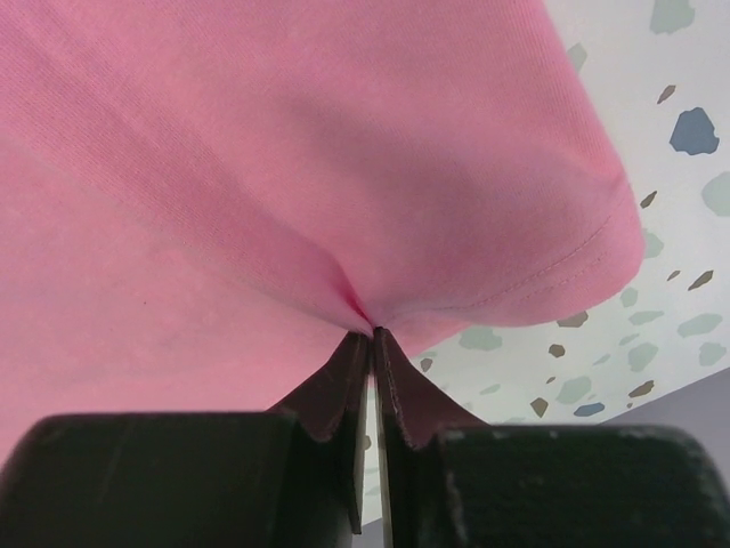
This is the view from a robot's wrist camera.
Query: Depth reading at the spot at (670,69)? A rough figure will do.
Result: 11 cm
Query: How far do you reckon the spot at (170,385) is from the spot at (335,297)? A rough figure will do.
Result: 8 cm
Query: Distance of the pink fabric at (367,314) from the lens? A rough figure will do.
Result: 15 cm
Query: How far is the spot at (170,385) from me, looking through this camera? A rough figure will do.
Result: 17 cm
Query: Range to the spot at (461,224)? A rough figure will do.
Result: 13 cm
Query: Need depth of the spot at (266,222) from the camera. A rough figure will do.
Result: 12 cm
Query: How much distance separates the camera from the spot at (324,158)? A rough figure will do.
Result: 11 cm
